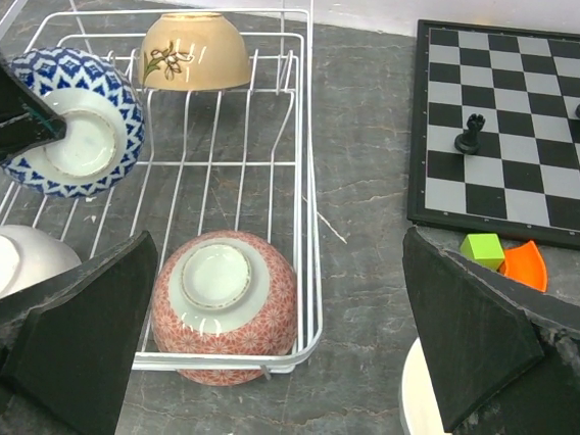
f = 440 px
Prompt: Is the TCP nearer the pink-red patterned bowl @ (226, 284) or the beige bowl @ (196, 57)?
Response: My pick is the pink-red patterned bowl.

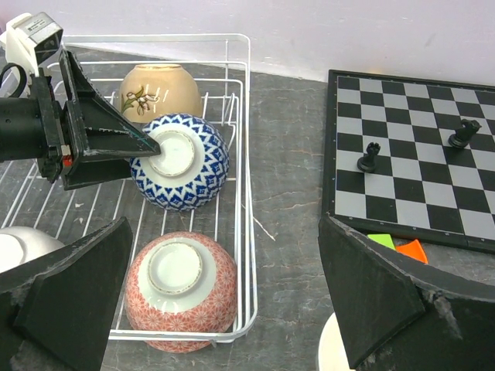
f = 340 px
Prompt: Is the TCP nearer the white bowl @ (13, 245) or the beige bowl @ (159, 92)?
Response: My pick is the white bowl.

